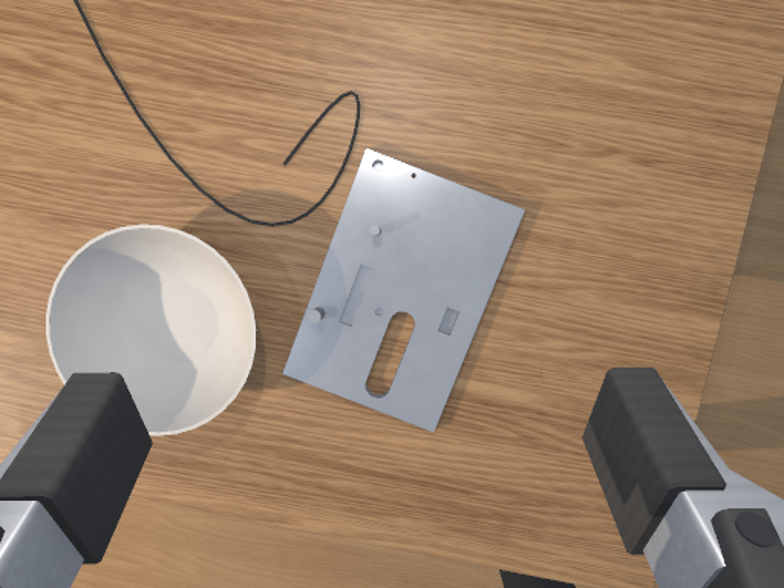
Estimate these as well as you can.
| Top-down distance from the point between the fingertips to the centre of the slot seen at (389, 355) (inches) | 3 in |
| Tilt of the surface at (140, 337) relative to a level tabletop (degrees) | 7° |
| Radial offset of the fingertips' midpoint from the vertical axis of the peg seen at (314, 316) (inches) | 3 in |
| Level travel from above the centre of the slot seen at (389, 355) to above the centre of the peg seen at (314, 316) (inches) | 3 in |
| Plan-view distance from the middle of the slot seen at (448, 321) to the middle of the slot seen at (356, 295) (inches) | 3 in |
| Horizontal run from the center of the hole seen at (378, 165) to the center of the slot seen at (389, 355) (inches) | 7 in |
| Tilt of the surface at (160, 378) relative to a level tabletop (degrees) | 37° |
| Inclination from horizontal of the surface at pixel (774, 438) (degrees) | 0° |
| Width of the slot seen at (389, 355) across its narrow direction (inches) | 1 in |
